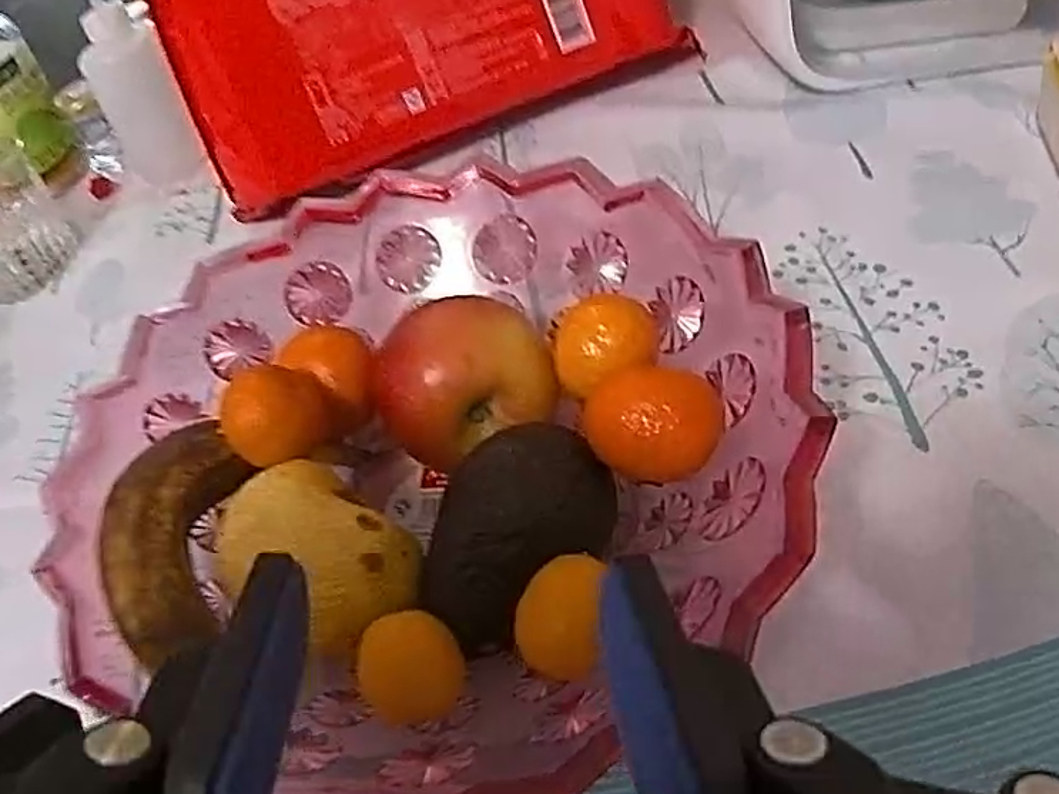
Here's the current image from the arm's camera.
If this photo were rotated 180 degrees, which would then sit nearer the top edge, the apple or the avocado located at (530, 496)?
the avocado
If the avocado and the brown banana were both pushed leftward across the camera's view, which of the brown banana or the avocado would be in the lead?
the brown banana
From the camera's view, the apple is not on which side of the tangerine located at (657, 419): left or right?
right
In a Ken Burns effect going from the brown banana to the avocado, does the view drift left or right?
right
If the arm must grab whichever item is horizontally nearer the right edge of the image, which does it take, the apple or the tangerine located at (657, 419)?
the tangerine
